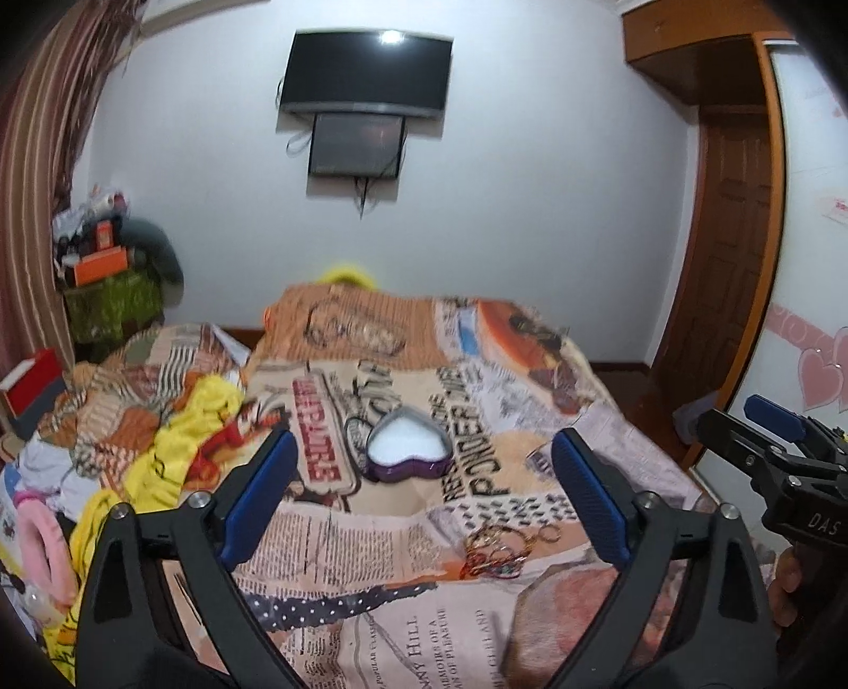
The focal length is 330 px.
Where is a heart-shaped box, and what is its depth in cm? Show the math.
Pixel: (408, 451)
Opposite edges: (366, 439), (453, 454)
Apparent size = √((453 - 366)² + (454 - 439)²) = 88 px
True size ≈ 10.0 cm
Distance = focal length × true size / apparent size = 330 × 10.0 / 88 = 37.5 cm
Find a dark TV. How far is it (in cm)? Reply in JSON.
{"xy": [366, 72], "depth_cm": 103.3}
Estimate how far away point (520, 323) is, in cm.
86.3
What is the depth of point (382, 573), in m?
0.219
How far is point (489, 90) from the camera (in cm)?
119.1
